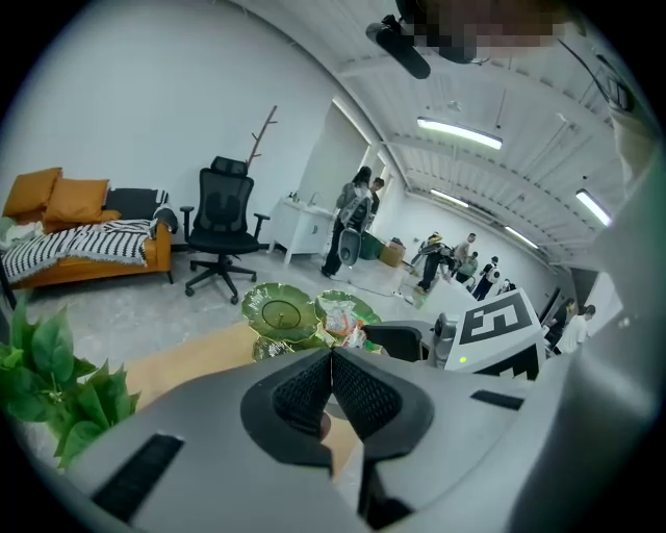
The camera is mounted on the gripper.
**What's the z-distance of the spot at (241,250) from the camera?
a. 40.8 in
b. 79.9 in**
a. 40.8 in

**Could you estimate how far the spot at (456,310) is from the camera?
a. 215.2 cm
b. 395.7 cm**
a. 215.2 cm

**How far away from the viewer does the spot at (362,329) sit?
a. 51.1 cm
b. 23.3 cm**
b. 23.3 cm

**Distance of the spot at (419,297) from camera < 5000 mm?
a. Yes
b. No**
a. Yes

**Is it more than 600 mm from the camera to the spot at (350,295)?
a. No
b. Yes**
a. No

